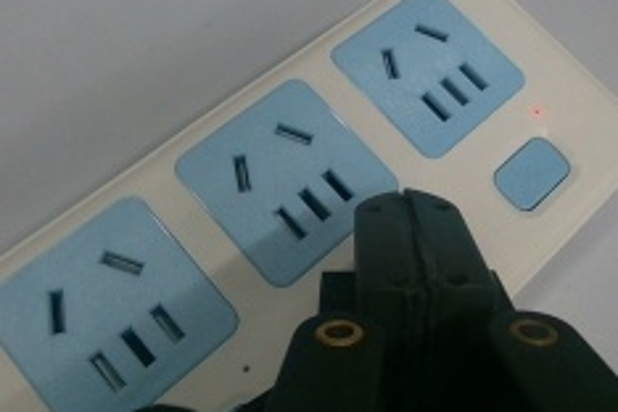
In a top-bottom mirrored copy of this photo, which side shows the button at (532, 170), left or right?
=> right
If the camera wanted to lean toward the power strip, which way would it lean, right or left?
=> left
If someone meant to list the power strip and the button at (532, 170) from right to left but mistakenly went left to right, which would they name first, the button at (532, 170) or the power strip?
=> the power strip
